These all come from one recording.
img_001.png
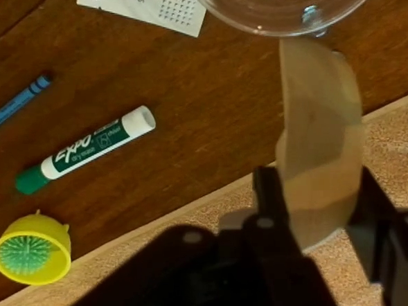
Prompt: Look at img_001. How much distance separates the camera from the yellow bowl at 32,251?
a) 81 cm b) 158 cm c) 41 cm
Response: c) 41 cm

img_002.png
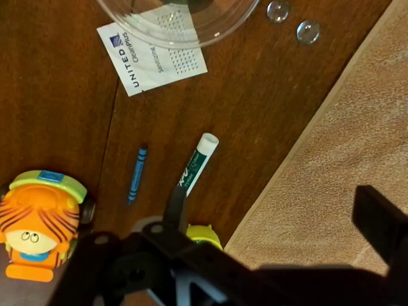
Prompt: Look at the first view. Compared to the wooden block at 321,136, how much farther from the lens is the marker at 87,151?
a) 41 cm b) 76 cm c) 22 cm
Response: c) 22 cm

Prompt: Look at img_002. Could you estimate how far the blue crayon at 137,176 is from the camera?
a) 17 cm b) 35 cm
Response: b) 35 cm

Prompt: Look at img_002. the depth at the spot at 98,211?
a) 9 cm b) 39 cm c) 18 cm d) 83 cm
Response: b) 39 cm

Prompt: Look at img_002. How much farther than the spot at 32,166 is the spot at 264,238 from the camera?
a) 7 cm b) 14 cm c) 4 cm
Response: a) 7 cm

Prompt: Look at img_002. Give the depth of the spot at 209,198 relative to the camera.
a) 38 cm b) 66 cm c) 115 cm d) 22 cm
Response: a) 38 cm

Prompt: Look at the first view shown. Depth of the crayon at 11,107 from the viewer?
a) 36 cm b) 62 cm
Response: a) 36 cm

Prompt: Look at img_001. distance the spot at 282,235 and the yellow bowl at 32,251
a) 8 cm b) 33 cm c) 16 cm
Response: b) 33 cm

